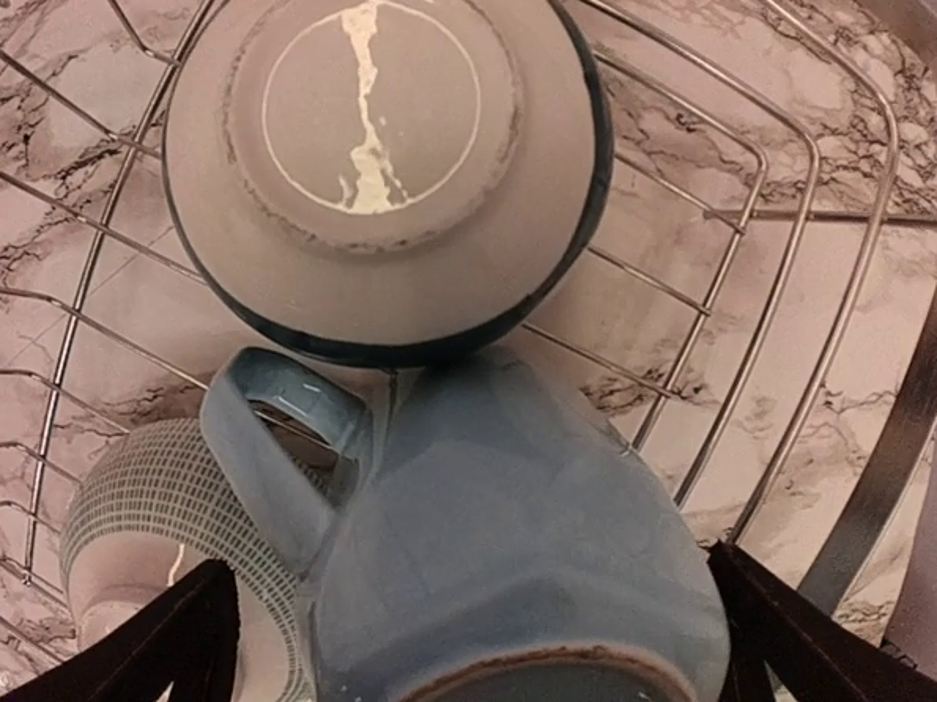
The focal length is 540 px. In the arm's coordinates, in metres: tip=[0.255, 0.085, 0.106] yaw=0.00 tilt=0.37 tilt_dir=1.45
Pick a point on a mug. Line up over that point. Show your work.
Mug: pixel (492, 551)
Where the gripper would land: (449, 442)
Error right in the image ≈ 0.002 m
Error up in the image ≈ 0.025 m (as if seen from straight overhead; perspective puts the point's pixel below the landing spot)
Image right, in the arm's axes = (cos(yaw), sin(yaw)) = (cos(0.00), sin(0.00)) = (1.000, 0.000)
Image up, in the arm's axes = (-sin(yaw), cos(yaw)) = (0.000, 1.000)
Move = error right × image right + error up × image up = 0.002 × (1.000, 0.000) + 0.025 × (0.000, 1.000) = (0.002, 0.025) m
Goal = tip + move = (0.255, 0.085) + (0.002, 0.025) = (0.257, 0.110) m
Length of the move = √(0.002² + 0.025²) = 0.025 m
Lined up to begin with (within 0.02 m)? 0.025 ≥ 0.02, so no
